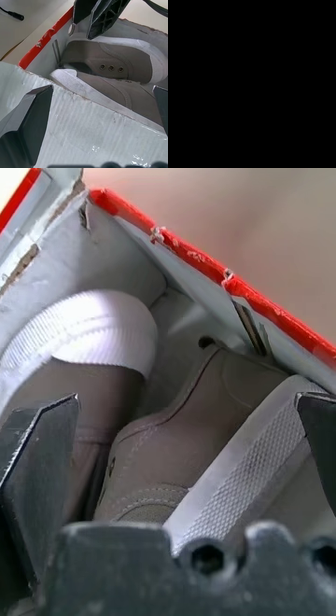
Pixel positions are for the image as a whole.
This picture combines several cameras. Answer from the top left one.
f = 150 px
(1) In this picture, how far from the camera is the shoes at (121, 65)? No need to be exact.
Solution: The shoes at (121, 65) sits about 8 inches away.
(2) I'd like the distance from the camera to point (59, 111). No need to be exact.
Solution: Somewhere near 5 inches.
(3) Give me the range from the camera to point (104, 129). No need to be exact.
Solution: Around 5 inches.
